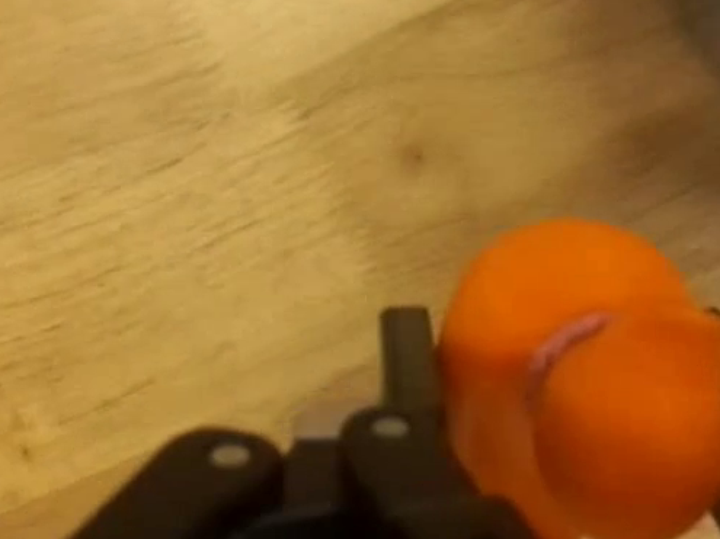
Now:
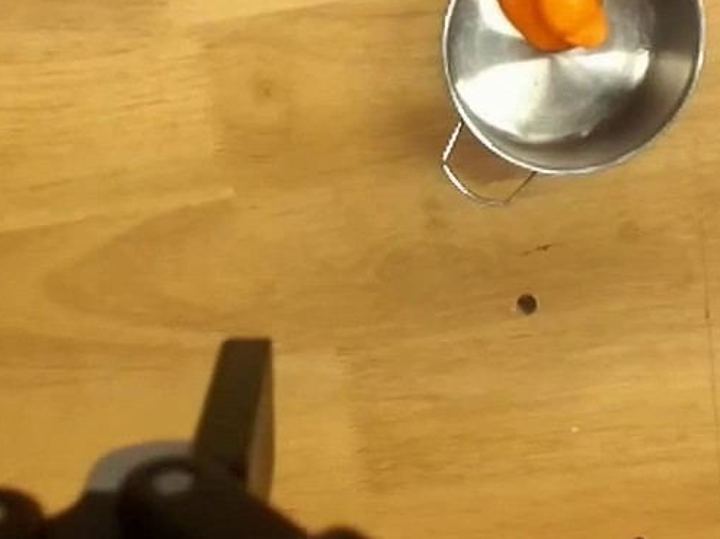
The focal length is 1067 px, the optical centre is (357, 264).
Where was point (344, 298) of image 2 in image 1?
hidden
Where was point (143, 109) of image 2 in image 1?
[232, 243]
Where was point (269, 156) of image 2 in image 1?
[451, 258]
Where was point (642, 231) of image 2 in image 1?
out of view
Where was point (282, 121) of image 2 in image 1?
[458, 197]
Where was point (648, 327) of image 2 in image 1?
out of view
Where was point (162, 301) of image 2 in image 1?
hidden
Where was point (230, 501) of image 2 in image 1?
on the gripper
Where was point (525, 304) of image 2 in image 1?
out of view
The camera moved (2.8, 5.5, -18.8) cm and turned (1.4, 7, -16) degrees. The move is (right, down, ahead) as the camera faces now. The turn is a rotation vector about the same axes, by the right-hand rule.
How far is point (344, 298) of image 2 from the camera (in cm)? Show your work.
Match in image 1: hidden, so can't triangulate
Estimated depth ≈ 48.7 cm
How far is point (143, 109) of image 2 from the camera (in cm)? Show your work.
Match in image 1: (232, 243)
Lens distortion: small
With the camera's turn undone = (232, 243) rotated by (-1.4, -7, 16) degrees = (106, 216)
Parallax in y = 216 − 109 = 107 px
Pixels from centre = 216 − 264 = -48 px
Depth = (focal length × move down − pixels from centre × move ahead) ÷ parallax = (1067 × 5.5 − (-48) × (-18.8)) ÷ 107 = (5868.5 − 902.4) ÷ 107 = 4966.1 ÷ 107 = 46.4 cm
